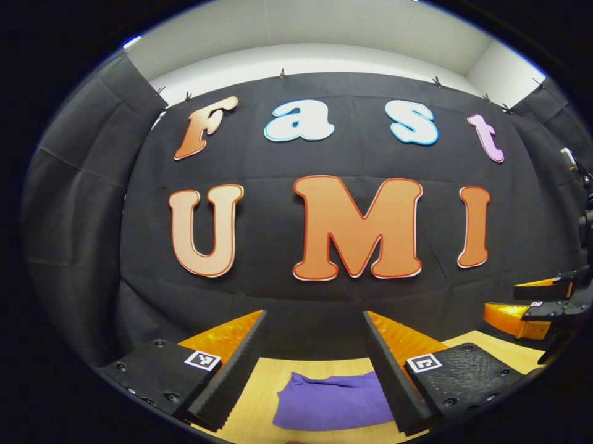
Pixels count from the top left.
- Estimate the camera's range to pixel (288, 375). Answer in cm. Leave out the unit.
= 38.5
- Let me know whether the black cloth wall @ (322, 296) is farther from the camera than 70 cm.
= No.
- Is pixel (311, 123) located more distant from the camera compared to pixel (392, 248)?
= Yes.
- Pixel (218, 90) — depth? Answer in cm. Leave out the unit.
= 54.6
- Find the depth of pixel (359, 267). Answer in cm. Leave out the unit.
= 38.4
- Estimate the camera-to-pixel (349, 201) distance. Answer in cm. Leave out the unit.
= 39.0
